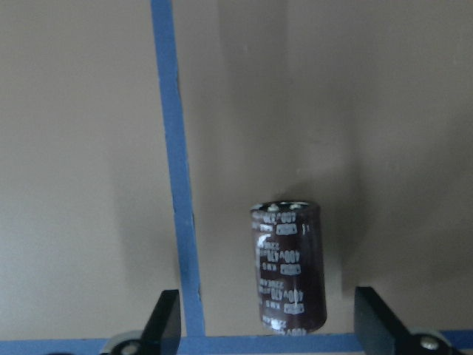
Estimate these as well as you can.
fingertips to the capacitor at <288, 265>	3.4 cm
